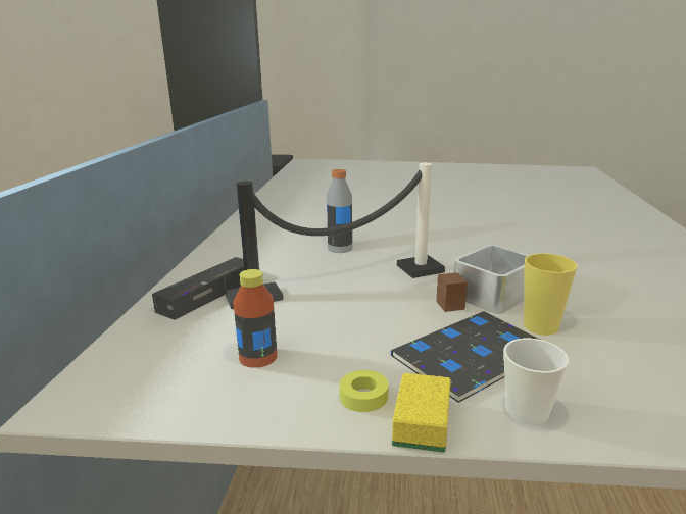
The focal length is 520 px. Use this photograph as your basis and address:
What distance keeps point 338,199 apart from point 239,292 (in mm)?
427

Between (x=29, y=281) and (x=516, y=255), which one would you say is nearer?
(x=29, y=281)

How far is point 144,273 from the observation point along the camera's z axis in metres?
1.137

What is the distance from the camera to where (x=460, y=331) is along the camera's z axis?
2.592 feet

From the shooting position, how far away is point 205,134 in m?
1.431

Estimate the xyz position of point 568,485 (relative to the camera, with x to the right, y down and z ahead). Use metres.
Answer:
(0.742, 0.755, 1.664)

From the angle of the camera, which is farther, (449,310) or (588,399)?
(449,310)

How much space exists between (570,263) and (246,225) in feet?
1.702

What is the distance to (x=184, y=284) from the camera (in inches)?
35.75

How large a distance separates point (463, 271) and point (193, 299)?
0.458 metres

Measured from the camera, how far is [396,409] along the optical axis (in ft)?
1.918

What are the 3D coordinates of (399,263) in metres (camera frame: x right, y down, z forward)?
(0.115, 0.013, 1.042)

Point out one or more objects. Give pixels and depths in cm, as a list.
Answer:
- bottle (254, 321): 70.7 cm
- cup (530, 384): 57.8 cm
- block (451, 292): 86.0 cm

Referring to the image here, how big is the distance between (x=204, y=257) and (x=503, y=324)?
2.069ft

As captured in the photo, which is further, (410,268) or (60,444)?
(410,268)

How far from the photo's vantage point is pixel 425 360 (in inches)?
28.37

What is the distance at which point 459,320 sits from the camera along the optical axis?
2.766 ft

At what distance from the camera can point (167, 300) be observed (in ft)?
2.812
